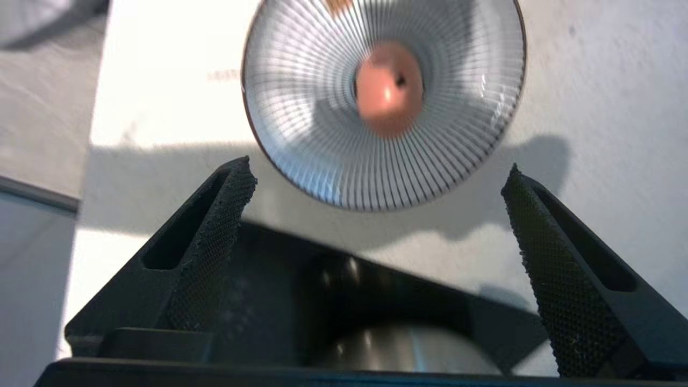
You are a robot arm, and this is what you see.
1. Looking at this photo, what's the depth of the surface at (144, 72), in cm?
23.0 centimeters.
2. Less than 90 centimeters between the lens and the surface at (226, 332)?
Yes.
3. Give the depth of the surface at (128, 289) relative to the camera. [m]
0.072 meters.
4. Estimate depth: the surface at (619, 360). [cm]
7.1 centimeters.
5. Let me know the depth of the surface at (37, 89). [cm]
106.8 centimeters.
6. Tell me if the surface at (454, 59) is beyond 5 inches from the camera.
Yes.
